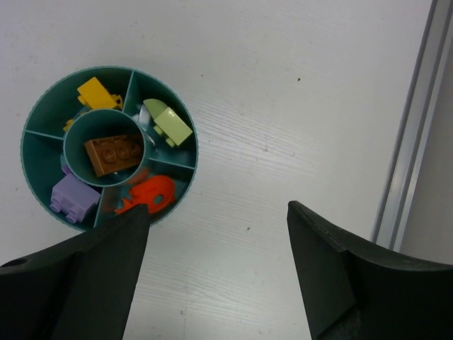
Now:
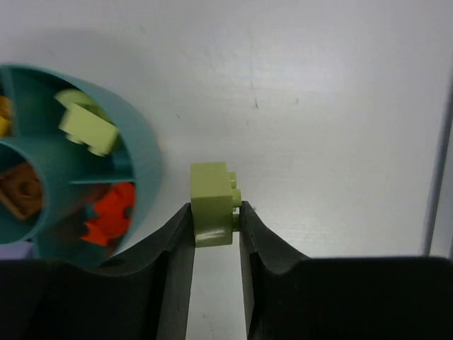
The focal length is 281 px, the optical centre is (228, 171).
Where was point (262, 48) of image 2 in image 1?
[278, 113]
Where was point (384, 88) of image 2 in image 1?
[350, 162]
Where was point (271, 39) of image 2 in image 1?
[286, 109]
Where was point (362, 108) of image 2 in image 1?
[335, 171]
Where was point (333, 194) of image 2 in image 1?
hidden
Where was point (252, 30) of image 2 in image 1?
[275, 100]
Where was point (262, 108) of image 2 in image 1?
[270, 152]
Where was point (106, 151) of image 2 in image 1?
[178, 146]
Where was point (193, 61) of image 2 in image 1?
[230, 107]
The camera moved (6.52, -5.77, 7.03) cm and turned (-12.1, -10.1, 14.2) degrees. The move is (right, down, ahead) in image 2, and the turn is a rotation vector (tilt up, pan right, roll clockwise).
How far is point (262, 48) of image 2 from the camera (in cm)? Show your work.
Match in image 1: (278, 113)
Lens distortion: small
Without the rotation = (278, 113) rotated by (12.1, 10.1, -14.2) degrees = (311, 25)
Disparity in x = 311 - 262 = 49 px
Pixels from centre = 311 - 228 = 83 px
Depth = (focal length × move right - pixels from centre × move ahead) / disparity = (281 × 6.52 - 83 × 7.03) / 49 = (1832.12 - 583.49) / 49 = 1248.63 / 49 = 25.5 cm
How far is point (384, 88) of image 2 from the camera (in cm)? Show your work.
Match in image 1: (350, 162)
Lens distortion: small
Without the rotation = (350, 162) rotated by (12.1, 10.1, -14.2) degrees = (406, 56)
Disparity in y = 56 - 88 = -32 px
Pixels from centre = 56 - 171 = -115 px
Depth = (focal length × move down - pixels from centre × move ahead) / disparity = (281 × (-5.77) - (-115) × 7.03) / (-32) = (-1621.37 - (-808.45)) / (-32) = -812.92 / (-32) = 25.4 cm
